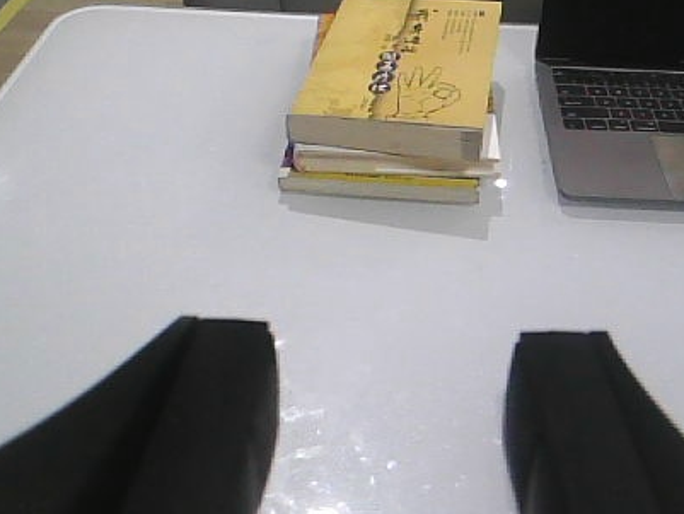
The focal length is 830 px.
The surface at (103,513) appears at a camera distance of 3.2 inches.
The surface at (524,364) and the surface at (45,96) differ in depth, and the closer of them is the surface at (524,364).
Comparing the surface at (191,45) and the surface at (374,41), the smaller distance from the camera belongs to the surface at (374,41).
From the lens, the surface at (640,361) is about 20.3 inches away.
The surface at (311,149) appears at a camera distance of 24.5 inches.
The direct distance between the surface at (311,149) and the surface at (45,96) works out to 10.6 inches.
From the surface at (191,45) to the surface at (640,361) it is 20.5 inches.
